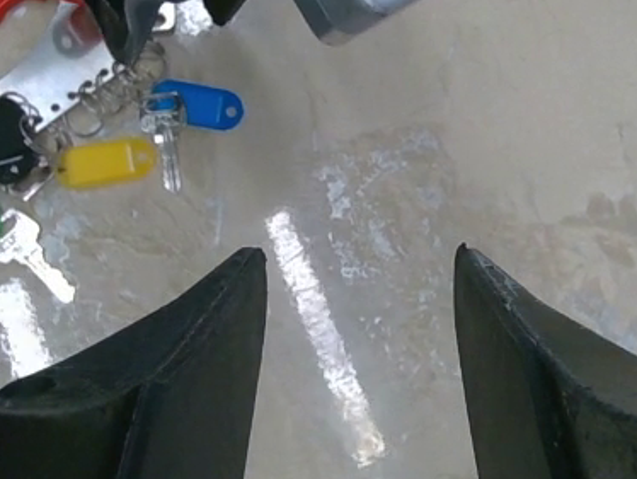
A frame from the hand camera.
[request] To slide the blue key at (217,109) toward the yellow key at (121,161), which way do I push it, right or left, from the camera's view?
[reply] left
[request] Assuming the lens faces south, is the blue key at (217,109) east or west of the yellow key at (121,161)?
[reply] west
